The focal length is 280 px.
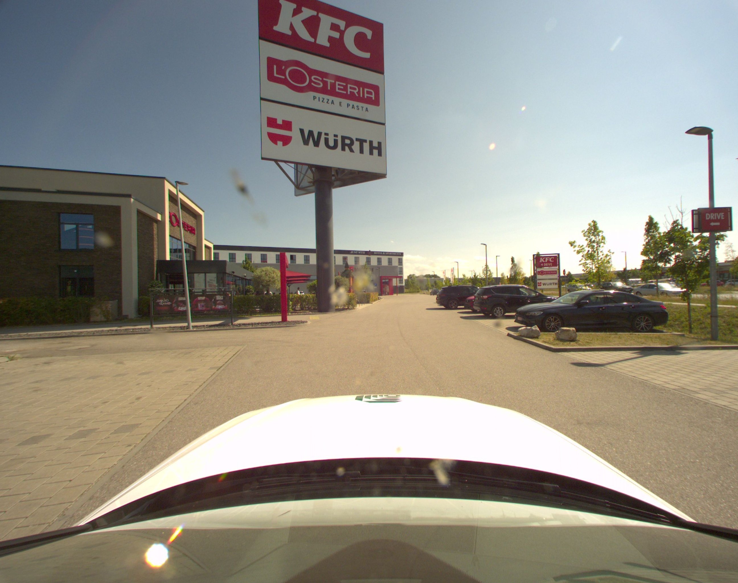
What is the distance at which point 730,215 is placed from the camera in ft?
25.6

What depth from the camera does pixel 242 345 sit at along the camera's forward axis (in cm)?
804

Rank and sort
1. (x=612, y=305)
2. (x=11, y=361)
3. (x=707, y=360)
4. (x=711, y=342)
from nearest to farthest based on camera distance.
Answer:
1. (x=707, y=360)
2. (x=11, y=361)
3. (x=711, y=342)
4. (x=612, y=305)

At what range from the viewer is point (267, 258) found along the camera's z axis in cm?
7980

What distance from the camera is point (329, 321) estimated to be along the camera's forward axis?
43.9 feet

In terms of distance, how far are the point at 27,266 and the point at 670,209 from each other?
32.4m

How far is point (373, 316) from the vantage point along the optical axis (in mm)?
15777

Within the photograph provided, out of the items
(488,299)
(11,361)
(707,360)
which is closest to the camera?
(707,360)

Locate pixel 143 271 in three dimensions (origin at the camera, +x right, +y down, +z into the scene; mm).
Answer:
(-14676, -1179, 17531)

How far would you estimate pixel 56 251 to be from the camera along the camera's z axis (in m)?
15.1

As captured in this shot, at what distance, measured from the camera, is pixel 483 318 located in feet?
47.0

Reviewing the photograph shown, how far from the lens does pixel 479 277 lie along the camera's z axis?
168 ft

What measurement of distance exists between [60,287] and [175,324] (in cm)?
798

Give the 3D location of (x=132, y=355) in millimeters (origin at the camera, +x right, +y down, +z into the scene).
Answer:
(-5921, 1603, 6776)

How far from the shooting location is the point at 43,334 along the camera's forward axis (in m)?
10.9

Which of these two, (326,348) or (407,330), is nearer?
(326,348)

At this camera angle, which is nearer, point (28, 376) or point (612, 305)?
point (28, 376)

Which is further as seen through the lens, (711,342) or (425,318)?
(425,318)

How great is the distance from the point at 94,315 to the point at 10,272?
498cm

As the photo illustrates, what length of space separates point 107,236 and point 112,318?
15.0 feet

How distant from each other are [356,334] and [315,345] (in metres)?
2.07

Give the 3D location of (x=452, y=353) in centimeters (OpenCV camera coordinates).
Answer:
(182, 147, 642)

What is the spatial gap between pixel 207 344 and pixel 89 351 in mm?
2850
